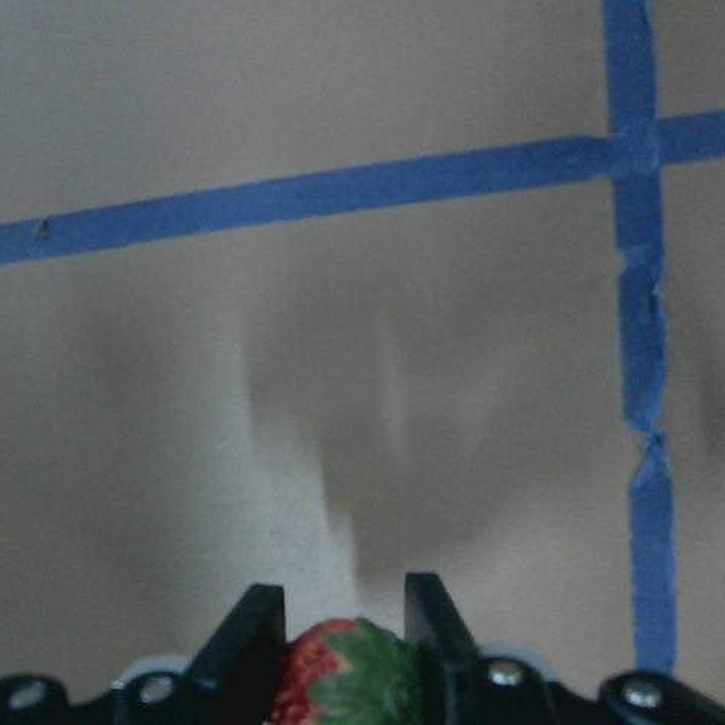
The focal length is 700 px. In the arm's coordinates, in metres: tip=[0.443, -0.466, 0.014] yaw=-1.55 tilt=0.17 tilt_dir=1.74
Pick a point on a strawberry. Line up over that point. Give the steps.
Strawberry: at (345, 675)
Where the gripper would land: (337, 617)
Gap right in the picture ≈ 0.005 m
Gap up in the picture ≈ 0.008 m (as if seen from straight overhead; perspective puts the point's pixel below the landing spot)
Picture right, in the arm's axes = (cos(yaw), sin(yaw)) = (cos(-1.55), sin(-1.55)) = (0.021, -1.000)
Picture up, in the arm's axes = (-sin(yaw), cos(yaw)) = (1.000, 0.021)
Move = gap right · picture right + gap up · picture up = 0.005 · (0.021, -1.000) + 0.008 · (1.000, 0.021) = (0.008, -0.005) m
Goal = tip + move = (0.443, -0.466) + (0.008, -0.005) = (0.451, -0.471) m
Distance to move = √(0.008² + (-0.005)²) = 0.009 m
Lined up already (within 0.02 m)? 0.009 < 0.02, so yes
